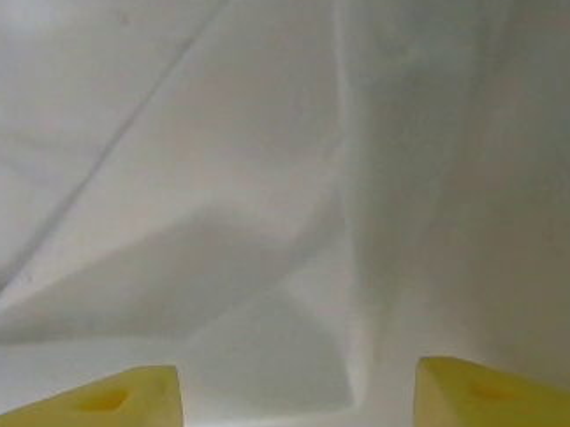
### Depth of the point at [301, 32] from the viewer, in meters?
0.106 m.

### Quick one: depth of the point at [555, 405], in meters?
0.078 m.

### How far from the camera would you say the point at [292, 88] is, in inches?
4.4 in.

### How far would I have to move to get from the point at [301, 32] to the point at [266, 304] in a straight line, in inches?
2.2 in.

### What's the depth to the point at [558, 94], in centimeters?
9.4 cm.

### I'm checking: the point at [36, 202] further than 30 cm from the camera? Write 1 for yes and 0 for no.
0

